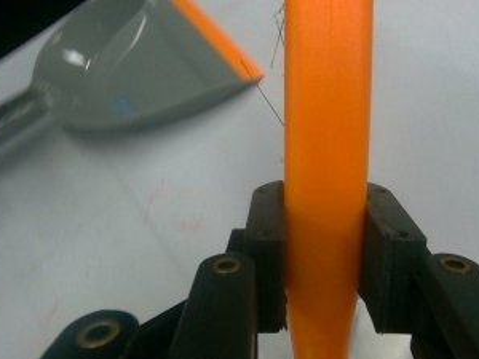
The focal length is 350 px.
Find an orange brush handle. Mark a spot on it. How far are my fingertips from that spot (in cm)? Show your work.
Where the fingertips would meet: at (315, 211), depth: about 11.2 cm
Orange brush handle: at (328, 83), depth: about 8.4 cm
Ahead = object depth - fingertip depth = 8.4 - 11.2 = -2.8 cm
Right of the fingertips: about 0.1 cm
Down from the fingertips: about -3.2 cm
Straight-line distance = sqrt(ahead^2 + right^2 + down^2) = sqrt((-2.8)^2 + 0.1^2 + (-3.2)^2) = 4.3 cm
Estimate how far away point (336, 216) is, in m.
0.089
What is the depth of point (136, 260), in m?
0.223
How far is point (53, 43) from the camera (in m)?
0.308
